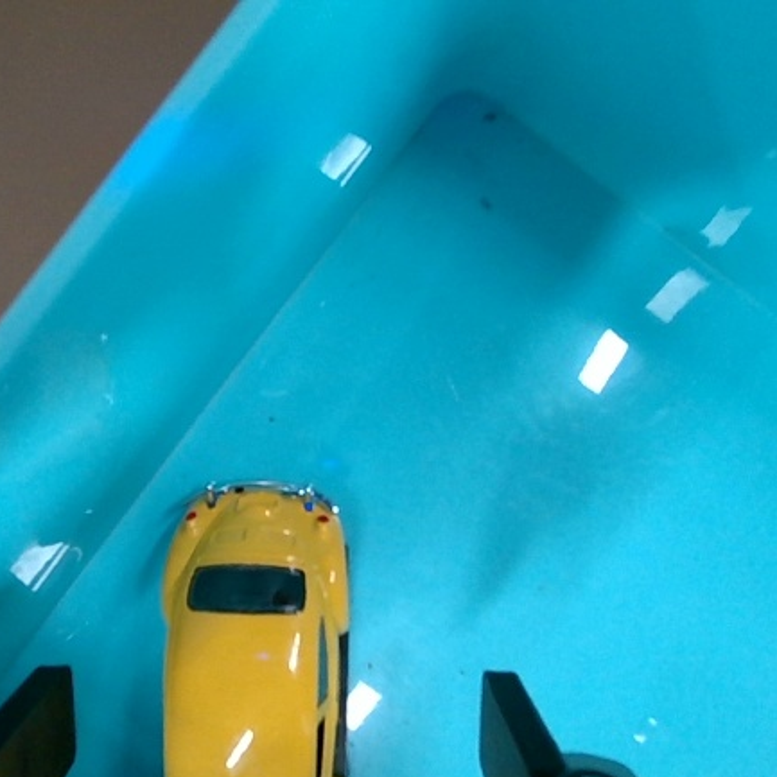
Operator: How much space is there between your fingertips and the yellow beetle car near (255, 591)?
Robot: 1.2 in
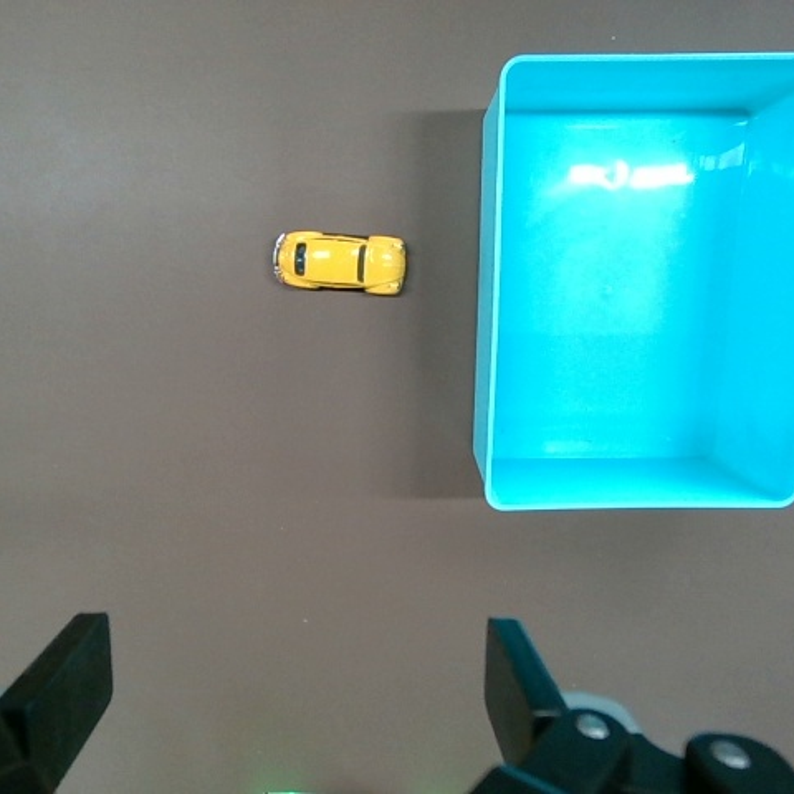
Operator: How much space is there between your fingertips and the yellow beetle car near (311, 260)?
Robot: 16.8 in
